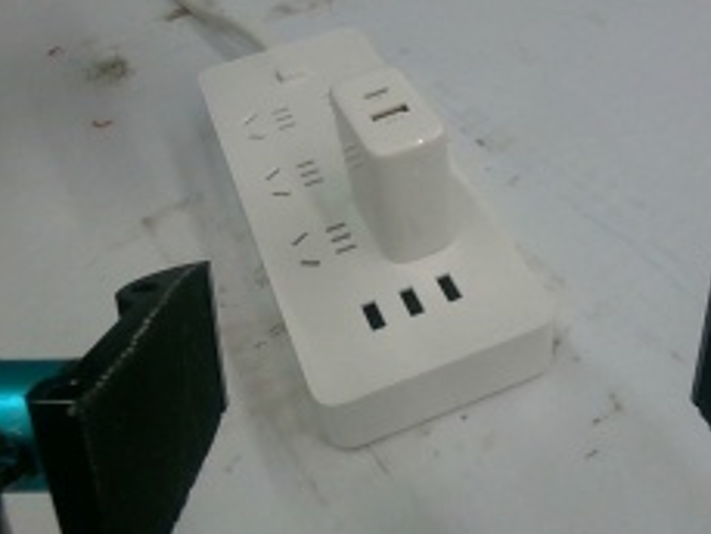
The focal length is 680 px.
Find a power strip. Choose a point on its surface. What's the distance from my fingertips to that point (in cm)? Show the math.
Where the fingertips would meet: at (459, 380), depth ≈ 11.2 cm
Power strip: at (408, 290), depth ≈ 23.5 cm
Forward = object depth − fingertip depth = 23.5 − 11.2 = 12.3 cm
Right of the fingertips ≈ -0.8 cm
Down from the fingertips ≈ -2.4 cm
Distance = √(forward² + right² + down²) = √(12.3² + (-0.8)² + (-2.4)²) = 12.6 cm
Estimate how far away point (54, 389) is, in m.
0.075
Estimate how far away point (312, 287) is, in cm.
24.1
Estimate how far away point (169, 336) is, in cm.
9.5
